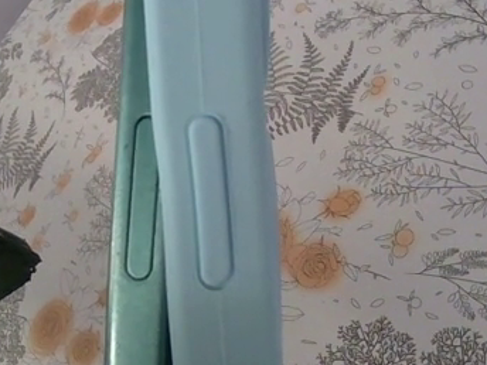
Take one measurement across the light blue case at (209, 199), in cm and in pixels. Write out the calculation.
True span ≈ 1.2 cm
Edges: (160, 203), (275, 195)
Span in the image = √((275 - 160)² + (203 - 195)²) = 115 px
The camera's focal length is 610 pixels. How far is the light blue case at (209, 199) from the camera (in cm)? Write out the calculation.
Distance from the camera = focal length · true span / span in the image = 610 · 1.2 / 115 = 6.4 cm
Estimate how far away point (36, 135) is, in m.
0.55
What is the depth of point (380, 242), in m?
0.33
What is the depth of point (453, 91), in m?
0.35
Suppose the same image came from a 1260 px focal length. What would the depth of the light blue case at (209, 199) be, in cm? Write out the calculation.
Distance from the camera = focal length · true span / span in the image = 1260 · 1.2 / 115 = 13.1 cm
